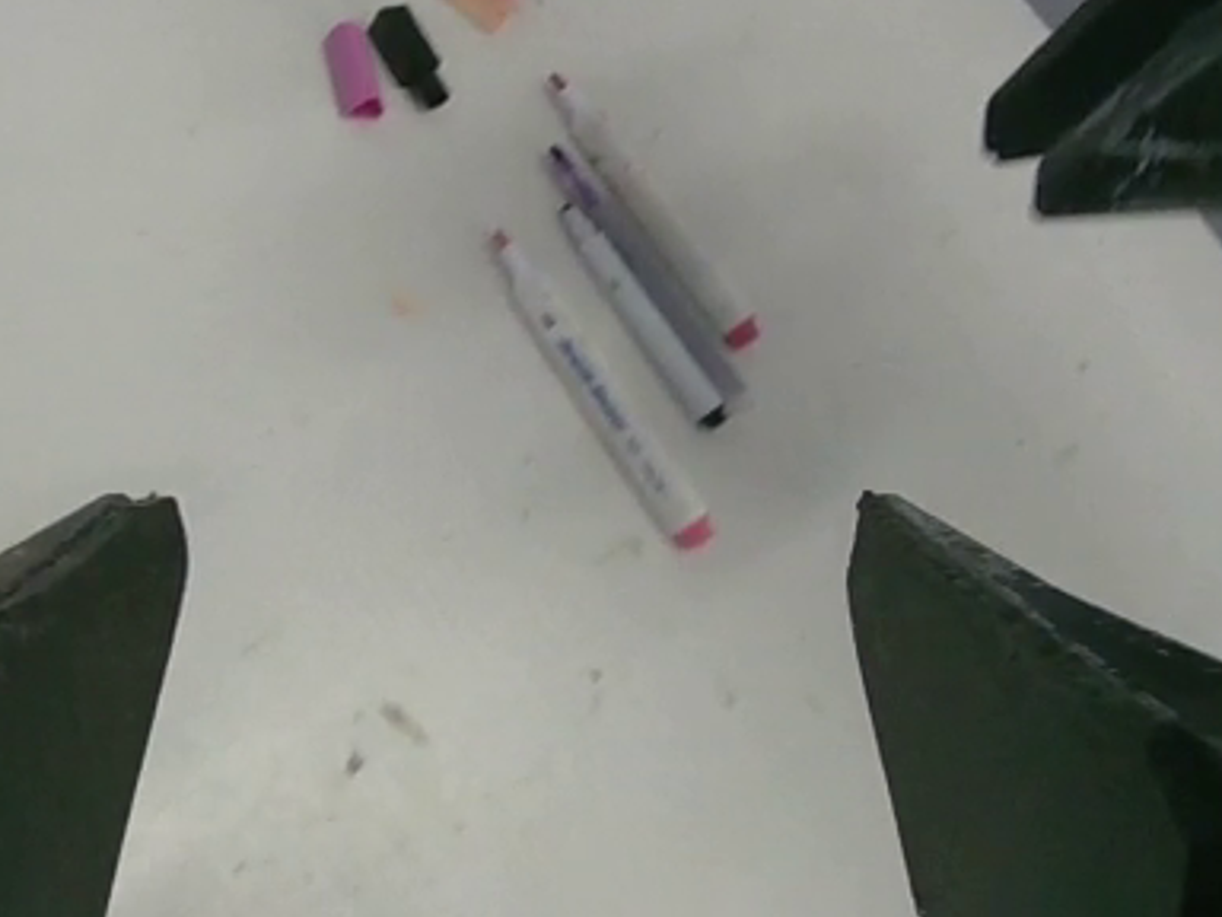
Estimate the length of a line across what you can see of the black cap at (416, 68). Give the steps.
Physical size ≈ 3.4 cm
Edges: (380, 10), (437, 102)
Size in the image = √((437 - 380)² + (102 - 10)²) = 108 px
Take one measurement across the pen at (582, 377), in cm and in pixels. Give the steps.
Physical size ≈ 10.7 cm
Edges: (494, 254), (701, 544)
Size in the image = √((701 - 494)² + (544 - 254)²) = 356 px
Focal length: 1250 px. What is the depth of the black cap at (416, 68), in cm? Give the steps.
Distance from the camera = focal length × physical size / size in the image = 1250 × 3.4 / 108 = 39.4 cm
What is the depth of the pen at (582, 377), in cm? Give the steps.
Distance from the camera = focal length × physical size / size in the image = 1250 × 10.7 / 356 = 37.6 cm
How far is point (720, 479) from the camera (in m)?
0.382
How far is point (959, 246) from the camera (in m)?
0.494
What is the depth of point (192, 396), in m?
0.316
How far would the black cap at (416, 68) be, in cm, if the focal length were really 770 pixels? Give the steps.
Distance from the camera = focal length × physical size / size in the image = 770 × 3.4 / 108 = 24.2 cm
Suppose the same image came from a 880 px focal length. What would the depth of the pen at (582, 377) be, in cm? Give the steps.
Distance from the camera = focal length × physical size / size in the image = 880 × 10.7 / 356 = 26.4 cm
